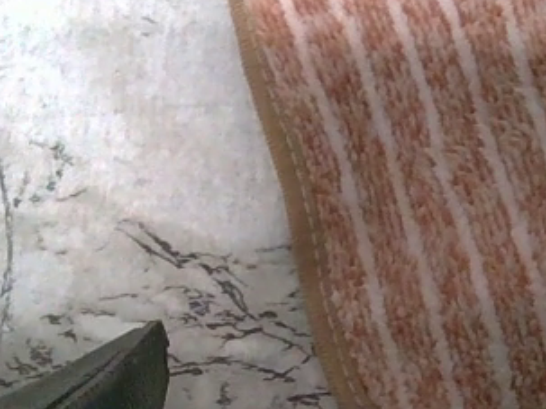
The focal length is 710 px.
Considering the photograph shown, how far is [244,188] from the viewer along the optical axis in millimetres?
193

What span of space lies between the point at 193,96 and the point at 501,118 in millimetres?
85

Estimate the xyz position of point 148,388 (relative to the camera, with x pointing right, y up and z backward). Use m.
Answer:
(-0.024, -0.035, -0.139)

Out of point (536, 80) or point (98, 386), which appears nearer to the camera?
point (98, 386)

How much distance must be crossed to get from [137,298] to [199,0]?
3.43 inches

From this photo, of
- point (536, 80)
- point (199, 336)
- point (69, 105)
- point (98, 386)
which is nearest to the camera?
point (98, 386)

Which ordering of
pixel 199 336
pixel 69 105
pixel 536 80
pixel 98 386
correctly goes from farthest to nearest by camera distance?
pixel 69 105
pixel 199 336
pixel 536 80
pixel 98 386

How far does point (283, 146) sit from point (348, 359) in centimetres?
5.6

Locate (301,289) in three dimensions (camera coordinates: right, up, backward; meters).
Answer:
(0.008, -0.022, -0.182)

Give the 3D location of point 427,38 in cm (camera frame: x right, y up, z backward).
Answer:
(3.7, 4.0, -16.9)

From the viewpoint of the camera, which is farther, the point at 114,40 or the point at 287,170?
the point at 114,40

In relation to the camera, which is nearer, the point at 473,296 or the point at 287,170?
the point at 473,296

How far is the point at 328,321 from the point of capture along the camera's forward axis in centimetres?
17.3

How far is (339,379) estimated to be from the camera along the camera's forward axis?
0.171 metres

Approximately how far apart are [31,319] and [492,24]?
0.135 metres

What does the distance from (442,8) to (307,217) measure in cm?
6.0

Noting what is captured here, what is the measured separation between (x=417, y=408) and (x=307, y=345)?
32mm

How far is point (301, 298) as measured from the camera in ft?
0.597

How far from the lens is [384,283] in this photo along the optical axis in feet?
0.562

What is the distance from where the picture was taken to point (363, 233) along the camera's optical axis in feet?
0.577

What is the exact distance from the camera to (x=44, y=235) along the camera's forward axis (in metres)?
0.196

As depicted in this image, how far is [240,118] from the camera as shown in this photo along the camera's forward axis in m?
0.200

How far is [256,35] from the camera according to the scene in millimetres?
182
